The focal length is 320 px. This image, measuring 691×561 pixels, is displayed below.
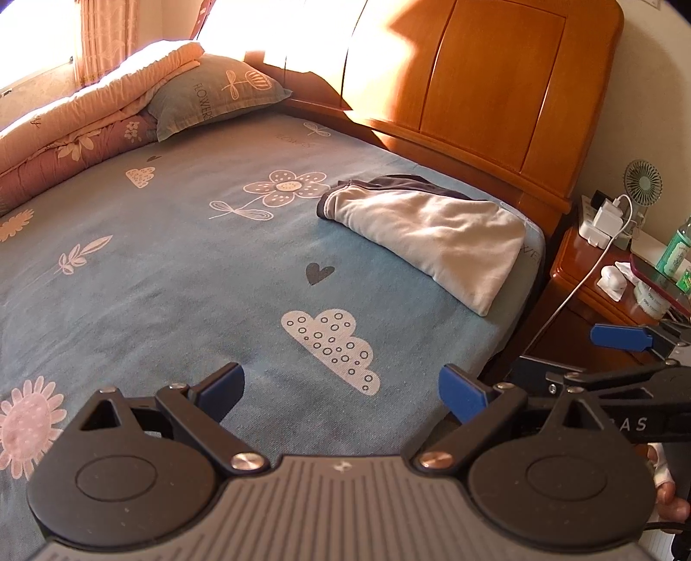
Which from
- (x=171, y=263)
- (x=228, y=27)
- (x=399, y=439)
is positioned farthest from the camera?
(x=228, y=27)

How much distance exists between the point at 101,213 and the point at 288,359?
1.654 feet

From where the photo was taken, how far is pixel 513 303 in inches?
16.16

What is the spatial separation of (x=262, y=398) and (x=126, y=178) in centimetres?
63.4

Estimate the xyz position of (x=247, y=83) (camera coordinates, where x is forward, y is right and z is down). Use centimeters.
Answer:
(80.0, -28.7, -63.4)

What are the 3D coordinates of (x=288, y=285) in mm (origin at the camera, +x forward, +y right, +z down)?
(397, -67, -8)

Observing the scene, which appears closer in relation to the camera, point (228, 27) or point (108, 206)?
point (108, 206)

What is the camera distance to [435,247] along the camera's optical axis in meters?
0.41

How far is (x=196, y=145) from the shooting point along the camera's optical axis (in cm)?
72.7

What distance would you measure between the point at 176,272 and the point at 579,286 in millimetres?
598

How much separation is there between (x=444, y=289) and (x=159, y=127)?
0.84m

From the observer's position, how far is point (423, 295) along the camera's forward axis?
40.0cm

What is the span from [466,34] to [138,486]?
80.8 centimetres

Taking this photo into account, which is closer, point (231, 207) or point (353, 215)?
point (353, 215)

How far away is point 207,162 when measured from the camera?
2.124 ft

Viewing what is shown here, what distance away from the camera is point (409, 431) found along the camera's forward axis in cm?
28.1

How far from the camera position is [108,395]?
0.08 meters

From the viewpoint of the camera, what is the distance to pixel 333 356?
33.3cm

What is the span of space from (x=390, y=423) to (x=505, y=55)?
697 mm

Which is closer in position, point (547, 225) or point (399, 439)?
point (399, 439)

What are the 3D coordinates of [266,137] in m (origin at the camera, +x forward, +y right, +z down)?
(0.774, -0.203, -0.412)

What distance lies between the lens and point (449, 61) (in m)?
0.55

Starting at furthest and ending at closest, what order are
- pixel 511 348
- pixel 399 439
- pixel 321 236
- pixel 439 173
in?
pixel 439 173, pixel 511 348, pixel 321 236, pixel 399 439
